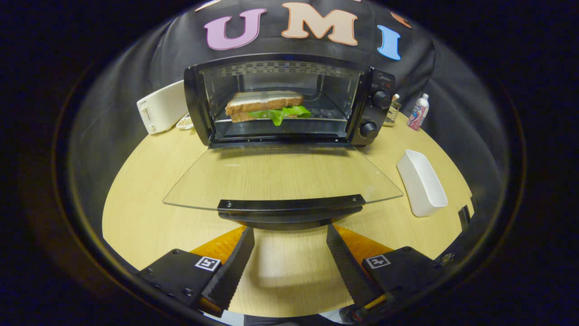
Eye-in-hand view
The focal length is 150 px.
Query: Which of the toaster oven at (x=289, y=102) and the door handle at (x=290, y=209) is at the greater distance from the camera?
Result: toaster oven
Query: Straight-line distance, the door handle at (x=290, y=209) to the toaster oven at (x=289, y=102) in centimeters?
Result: 16.8
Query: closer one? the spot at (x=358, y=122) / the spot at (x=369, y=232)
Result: spot at (x=369, y=232)
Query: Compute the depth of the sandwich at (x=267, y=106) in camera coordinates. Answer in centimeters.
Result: 19.2
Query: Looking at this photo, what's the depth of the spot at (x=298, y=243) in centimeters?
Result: 16.1
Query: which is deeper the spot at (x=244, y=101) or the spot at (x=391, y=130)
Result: spot at (x=391, y=130)
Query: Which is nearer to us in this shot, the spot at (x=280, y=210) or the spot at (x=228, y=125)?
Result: spot at (x=280, y=210)
